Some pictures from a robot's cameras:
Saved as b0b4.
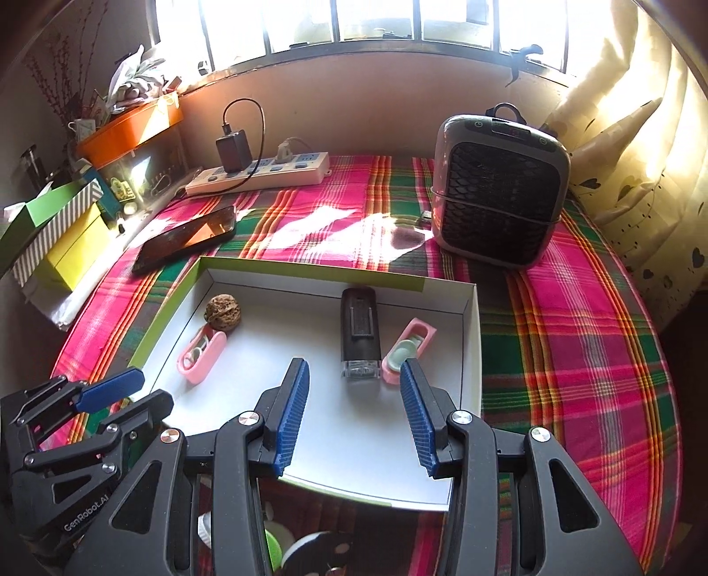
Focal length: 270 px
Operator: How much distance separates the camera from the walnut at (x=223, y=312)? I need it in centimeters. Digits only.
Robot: 19.5
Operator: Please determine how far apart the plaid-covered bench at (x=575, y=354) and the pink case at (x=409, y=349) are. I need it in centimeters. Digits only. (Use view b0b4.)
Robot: 15.3
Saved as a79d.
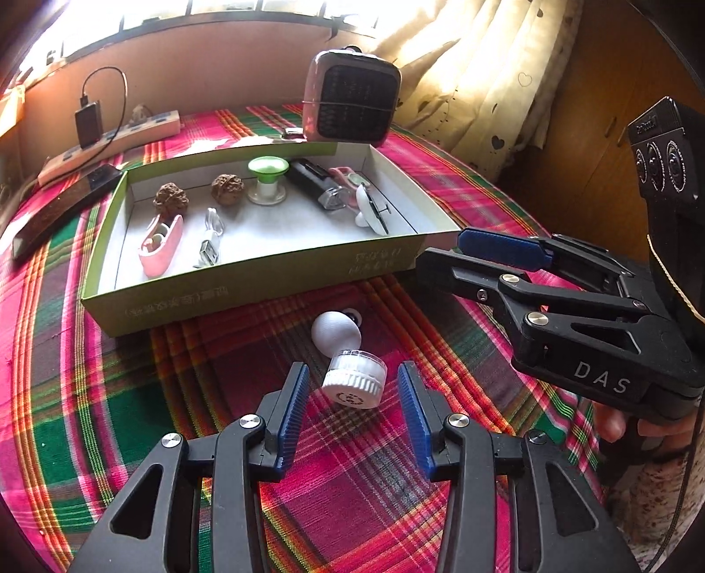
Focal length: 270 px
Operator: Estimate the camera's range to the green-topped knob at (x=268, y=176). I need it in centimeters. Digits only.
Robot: 18.4
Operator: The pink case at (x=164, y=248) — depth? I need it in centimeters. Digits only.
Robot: 13.6
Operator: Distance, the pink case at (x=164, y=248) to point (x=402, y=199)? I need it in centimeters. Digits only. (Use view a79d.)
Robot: 19.5
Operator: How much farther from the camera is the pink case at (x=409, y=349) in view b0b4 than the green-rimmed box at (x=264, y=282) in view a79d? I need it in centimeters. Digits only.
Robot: 3.0
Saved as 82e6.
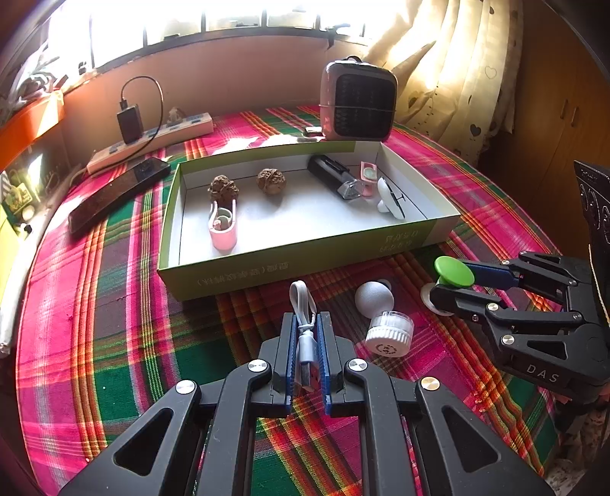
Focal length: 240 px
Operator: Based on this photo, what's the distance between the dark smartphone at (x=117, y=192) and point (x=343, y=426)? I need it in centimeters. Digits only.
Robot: 32.5
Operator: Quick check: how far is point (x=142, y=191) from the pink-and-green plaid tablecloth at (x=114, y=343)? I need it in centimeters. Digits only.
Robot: 19.4
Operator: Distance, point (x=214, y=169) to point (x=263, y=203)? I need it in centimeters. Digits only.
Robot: 6.9
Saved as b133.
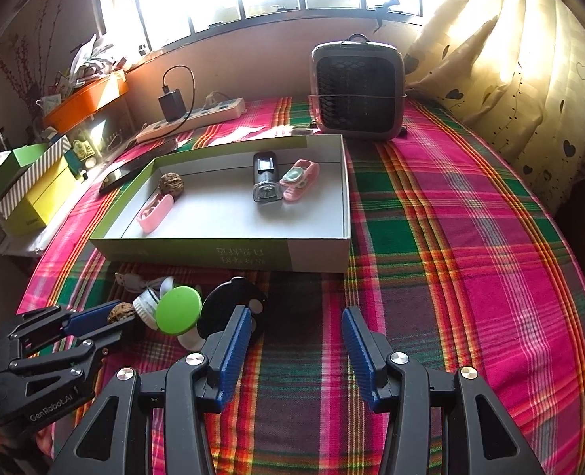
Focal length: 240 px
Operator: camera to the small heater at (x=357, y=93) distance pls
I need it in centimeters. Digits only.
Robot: 24.6
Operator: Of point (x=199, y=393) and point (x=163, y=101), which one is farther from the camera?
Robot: point (x=163, y=101)
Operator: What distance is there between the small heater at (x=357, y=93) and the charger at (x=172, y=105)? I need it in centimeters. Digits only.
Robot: 38.7
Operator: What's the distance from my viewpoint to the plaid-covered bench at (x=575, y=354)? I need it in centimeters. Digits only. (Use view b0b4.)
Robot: 16.8
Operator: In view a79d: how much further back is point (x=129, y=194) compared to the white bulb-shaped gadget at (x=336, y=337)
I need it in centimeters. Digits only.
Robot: 3.4
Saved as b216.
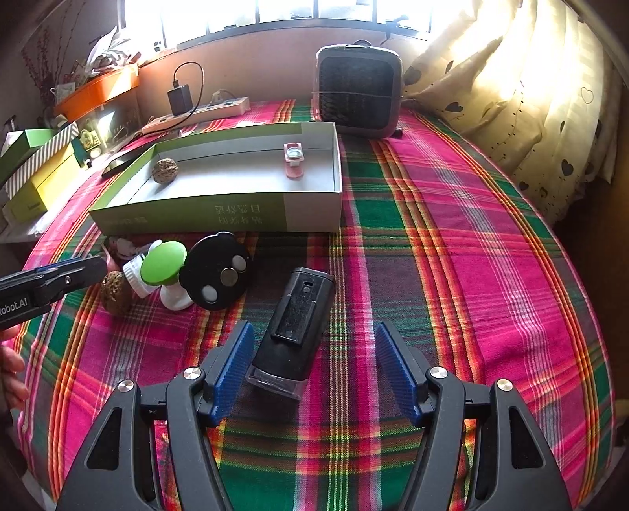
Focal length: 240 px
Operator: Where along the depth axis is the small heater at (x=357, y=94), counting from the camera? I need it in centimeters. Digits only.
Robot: 24.5
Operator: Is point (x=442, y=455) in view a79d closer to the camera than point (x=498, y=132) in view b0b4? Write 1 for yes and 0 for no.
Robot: 1
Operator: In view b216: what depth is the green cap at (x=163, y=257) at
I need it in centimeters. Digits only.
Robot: 12.4
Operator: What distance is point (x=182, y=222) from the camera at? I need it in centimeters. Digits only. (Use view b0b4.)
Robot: 35.5
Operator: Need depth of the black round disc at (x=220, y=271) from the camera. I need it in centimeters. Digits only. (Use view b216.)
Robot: 13.1
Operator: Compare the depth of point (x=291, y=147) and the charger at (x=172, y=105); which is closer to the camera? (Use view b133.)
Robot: point (x=291, y=147)
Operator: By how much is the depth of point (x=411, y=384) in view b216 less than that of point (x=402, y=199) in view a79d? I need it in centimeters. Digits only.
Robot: 16.3
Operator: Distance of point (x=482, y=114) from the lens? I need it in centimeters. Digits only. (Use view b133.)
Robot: 36.6
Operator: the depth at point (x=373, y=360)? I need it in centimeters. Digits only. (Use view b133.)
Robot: 7.3
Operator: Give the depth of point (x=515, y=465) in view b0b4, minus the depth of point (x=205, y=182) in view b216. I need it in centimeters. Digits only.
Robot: -16.6
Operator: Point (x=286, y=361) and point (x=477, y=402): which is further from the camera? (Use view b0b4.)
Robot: point (x=286, y=361)
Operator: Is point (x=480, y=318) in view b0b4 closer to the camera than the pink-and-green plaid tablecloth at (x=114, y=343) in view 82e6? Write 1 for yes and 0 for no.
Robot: 0
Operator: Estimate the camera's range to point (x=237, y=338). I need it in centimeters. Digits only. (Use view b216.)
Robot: 9.5
